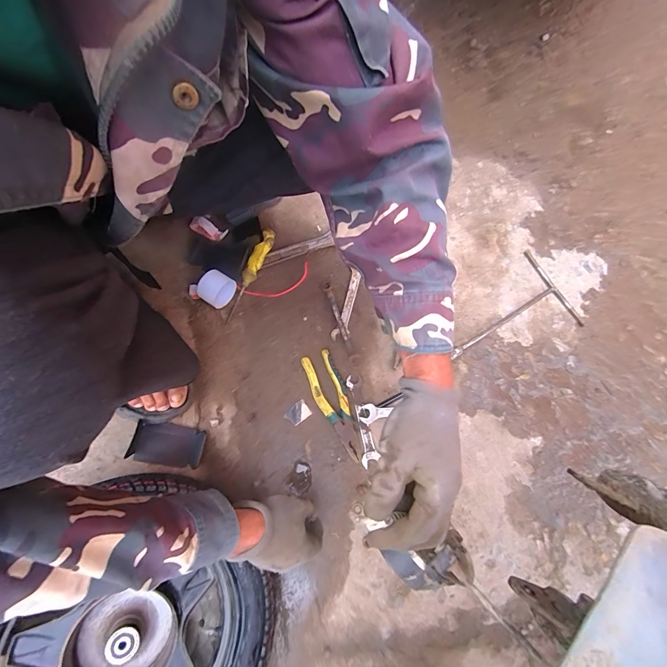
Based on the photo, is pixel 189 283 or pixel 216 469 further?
pixel 189 283

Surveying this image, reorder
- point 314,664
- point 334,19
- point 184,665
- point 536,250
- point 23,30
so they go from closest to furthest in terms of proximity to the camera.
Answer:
point 23,30, point 334,19, point 184,665, point 314,664, point 536,250

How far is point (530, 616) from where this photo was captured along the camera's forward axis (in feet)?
1.69

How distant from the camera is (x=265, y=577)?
47.1cm

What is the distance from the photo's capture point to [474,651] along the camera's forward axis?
500mm

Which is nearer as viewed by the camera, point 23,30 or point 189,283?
point 23,30

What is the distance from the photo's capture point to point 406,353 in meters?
0.33

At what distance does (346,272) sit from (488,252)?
11.63 inches

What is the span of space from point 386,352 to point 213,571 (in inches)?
16.76

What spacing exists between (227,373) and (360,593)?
40.9 centimetres

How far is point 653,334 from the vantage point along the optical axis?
63.5 centimetres

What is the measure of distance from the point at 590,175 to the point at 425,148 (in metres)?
0.65

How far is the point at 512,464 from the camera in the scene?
0.57m

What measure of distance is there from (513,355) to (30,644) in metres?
0.79

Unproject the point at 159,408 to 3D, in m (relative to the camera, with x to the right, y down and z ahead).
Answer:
(-0.270, 0.116, 0.521)

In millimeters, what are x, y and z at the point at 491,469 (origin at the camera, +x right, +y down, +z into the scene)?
(269, 232, 572)

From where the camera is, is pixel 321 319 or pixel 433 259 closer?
pixel 433 259

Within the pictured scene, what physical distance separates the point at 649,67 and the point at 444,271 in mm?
998

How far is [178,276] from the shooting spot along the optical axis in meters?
0.62

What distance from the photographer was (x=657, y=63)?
82.1 centimetres

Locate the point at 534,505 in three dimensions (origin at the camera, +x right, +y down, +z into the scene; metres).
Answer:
(0.333, 0.286, 0.558)

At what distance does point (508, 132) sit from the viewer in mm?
748

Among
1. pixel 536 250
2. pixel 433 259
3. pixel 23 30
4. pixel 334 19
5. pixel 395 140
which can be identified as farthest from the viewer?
pixel 536 250
